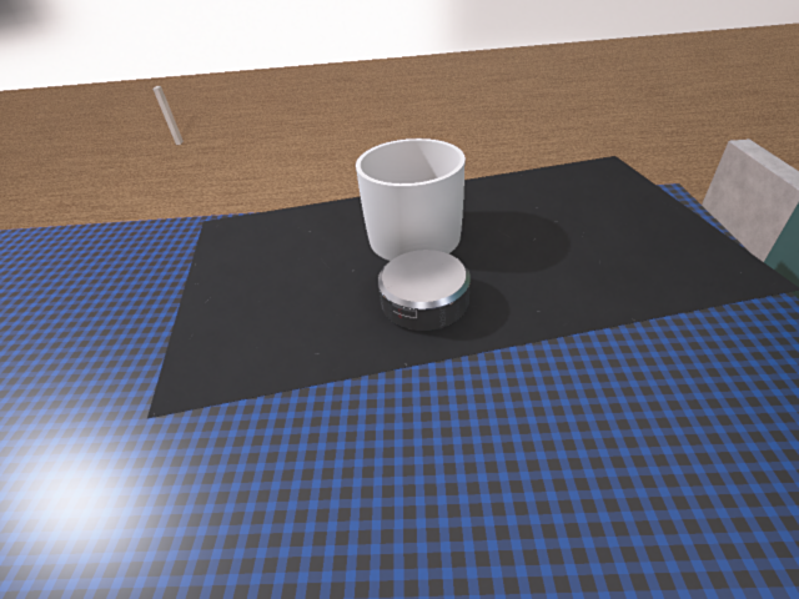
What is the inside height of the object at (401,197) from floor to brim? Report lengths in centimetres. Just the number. 8.9
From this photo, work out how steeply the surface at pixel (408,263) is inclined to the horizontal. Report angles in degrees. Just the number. 0
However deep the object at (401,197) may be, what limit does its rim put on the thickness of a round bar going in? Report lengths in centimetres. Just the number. 10.3
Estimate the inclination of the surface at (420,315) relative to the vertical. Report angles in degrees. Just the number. 1
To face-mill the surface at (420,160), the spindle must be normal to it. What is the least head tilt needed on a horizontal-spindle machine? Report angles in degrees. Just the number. 0
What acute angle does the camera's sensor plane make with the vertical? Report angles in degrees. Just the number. 41
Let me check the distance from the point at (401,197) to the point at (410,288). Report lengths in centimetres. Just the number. 9.3
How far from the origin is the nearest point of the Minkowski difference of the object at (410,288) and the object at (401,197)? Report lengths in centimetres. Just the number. 1.9
